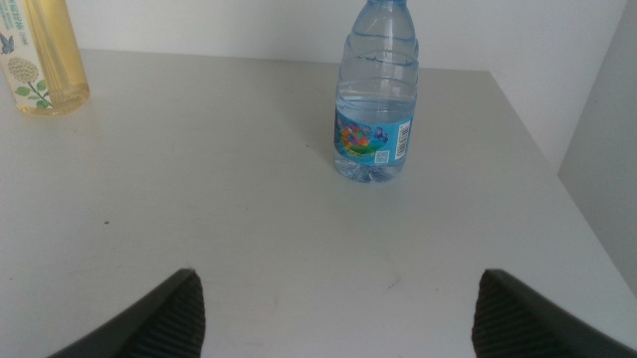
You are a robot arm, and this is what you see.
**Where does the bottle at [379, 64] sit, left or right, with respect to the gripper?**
right

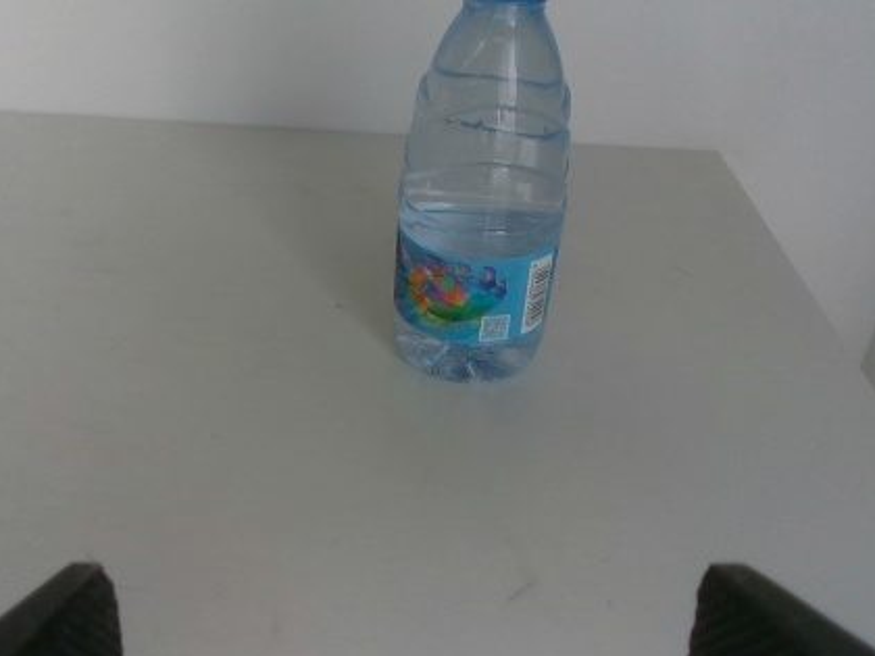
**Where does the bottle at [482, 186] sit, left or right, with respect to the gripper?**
right

